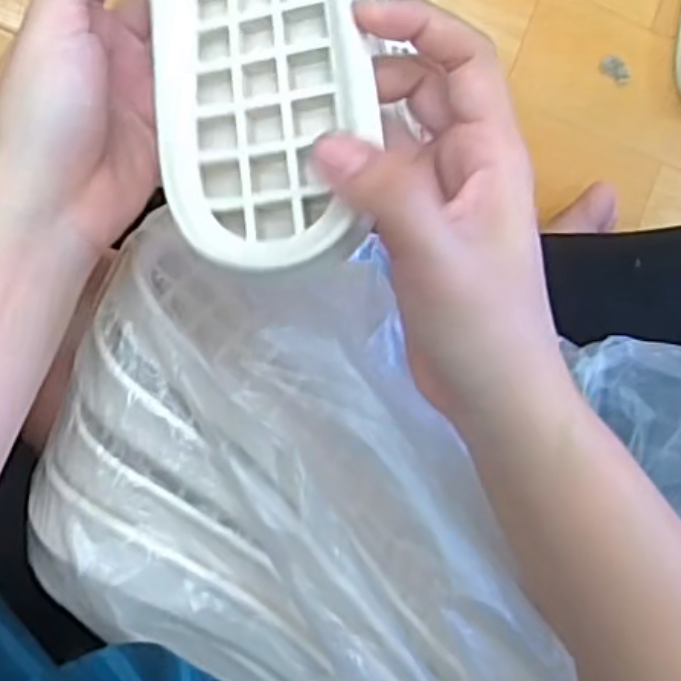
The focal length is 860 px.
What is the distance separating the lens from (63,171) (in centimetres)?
28.8

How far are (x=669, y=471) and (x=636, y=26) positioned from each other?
1.072 ft

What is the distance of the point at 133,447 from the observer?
1.167 feet

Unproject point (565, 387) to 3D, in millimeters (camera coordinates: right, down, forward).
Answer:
(76, 15, 299)

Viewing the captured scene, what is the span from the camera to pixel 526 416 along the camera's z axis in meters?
0.291

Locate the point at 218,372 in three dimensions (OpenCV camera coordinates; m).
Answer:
(-0.048, 0.012, 0.339)

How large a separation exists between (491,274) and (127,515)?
0.587 feet

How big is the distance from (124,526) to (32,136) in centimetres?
16.0

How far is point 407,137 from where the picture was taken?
323 mm

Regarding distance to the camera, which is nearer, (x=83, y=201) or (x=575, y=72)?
(x=83, y=201)

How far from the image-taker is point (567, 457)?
0.978 ft

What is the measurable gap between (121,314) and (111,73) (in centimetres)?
9.9

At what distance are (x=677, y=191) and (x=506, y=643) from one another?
363 millimetres

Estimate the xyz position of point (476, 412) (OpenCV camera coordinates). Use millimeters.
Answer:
(46, 23, 300)

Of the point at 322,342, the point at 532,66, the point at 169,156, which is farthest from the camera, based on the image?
the point at 532,66

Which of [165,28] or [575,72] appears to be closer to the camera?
[165,28]

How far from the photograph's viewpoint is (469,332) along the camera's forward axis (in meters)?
0.276

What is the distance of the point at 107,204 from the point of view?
304mm

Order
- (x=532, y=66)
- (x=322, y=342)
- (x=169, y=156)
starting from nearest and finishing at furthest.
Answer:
(x=169, y=156), (x=322, y=342), (x=532, y=66)

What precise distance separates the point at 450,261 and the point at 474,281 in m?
0.011

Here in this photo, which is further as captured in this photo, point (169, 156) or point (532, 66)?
point (532, 66)

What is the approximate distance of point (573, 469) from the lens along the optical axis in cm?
29.9

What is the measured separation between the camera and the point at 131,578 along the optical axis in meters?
0.351
